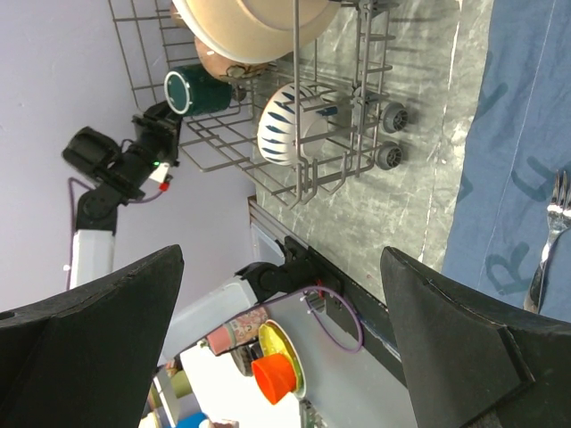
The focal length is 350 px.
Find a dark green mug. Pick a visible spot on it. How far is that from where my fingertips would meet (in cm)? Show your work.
Where the fingertips would meet: at (279, 255), depth ≈ 14.9 cm
Dark green mug: at (193, 93), depth ≈ 55.3 cm
Ahead = object depth − fingertip depth = 55.3 − 14.9 = 40.4 cm
Right of the fingertips ≈ -15.2 cm
Down from the fingertips ≈ -20.7 cm
Total distance = √(ahead² + right² + down²) = √(40.4² + (-15.2)² + (-20.7)²) = 47.9 cm
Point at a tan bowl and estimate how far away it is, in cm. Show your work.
Pixel: (223, 69)
Edge pixels: (198, 54), (255, 76)
Size in pixels = √((255 − 198)² + (76 − 54)²) = 61 px
True size ≈ 9.0 cm
Distance = focal length × true size / size in pixels = 350 × 9.0 / 61 = 51.6 cm
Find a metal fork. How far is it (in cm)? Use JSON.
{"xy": [558, 200], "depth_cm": 29.5}
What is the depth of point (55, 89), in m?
0.624
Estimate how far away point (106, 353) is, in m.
0.092
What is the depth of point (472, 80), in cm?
33.6
